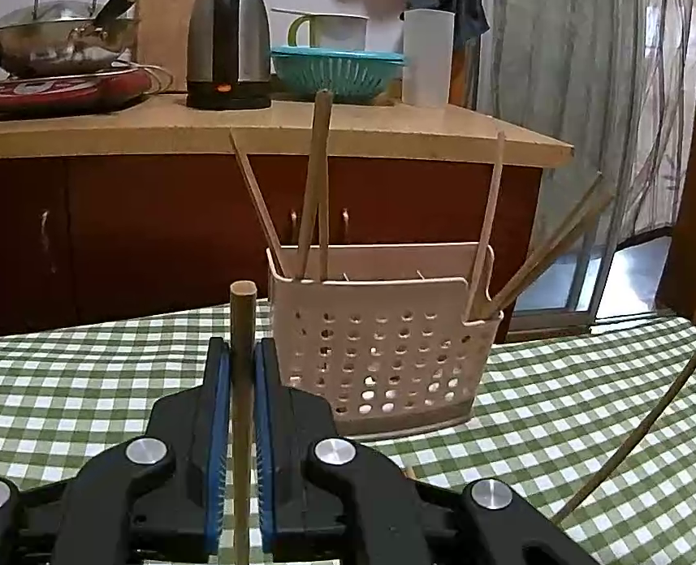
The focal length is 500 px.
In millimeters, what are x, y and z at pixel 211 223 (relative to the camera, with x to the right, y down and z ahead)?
(-192, -83, 686)

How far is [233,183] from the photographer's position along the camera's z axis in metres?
0.667

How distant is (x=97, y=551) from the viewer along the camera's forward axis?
0.050 meters

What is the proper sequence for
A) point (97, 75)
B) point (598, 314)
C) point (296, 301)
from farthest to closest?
point (598, 314)
point (97, 75)
point (296, 301)

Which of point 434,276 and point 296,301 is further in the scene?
point 434,276

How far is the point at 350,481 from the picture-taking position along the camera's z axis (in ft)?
0.231

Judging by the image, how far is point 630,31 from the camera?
141.6 cm

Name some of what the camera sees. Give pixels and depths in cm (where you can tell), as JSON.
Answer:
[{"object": "kitchen counter", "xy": [211, 129], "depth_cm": 61.6}, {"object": "wooden chopstick", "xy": [241, 437]}, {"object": "kettle", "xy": [229, 44], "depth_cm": 71.5}, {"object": "pale perforated utensil basket", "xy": [382, 348], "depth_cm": 36.3}, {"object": "green checked tablecloth", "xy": [0, 437], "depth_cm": 32.3}, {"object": "table", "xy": [408, 470]}]

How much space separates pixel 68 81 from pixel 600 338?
87.8 cm

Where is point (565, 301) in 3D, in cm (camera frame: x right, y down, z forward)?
(88.2, 9.2, 188.1)

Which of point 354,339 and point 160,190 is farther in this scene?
point 160,190

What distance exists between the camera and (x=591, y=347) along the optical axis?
1.834ft

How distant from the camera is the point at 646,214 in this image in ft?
6.462

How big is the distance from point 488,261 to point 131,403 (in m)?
0.330

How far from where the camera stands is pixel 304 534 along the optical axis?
0.064m

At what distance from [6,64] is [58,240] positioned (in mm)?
369

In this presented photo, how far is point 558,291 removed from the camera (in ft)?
6.145

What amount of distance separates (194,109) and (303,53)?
0.250 metres
